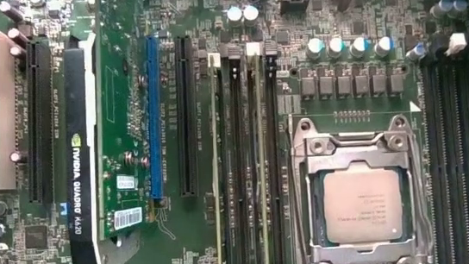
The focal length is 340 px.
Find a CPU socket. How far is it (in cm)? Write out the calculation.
Location: (364, 229)
Edge pixels: (292, 209), (425, 200)
Apparent size = √((425 - 292)² + (209 - 200)²) = 133 px
Physical size ≈ 7.7 cm
Distance from the camera = focal length × physical size / apparent size = 340 × 7.7 / 133 = 19.7 cm
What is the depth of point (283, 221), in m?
0.193
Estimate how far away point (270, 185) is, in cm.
19.3
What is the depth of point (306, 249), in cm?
19.2
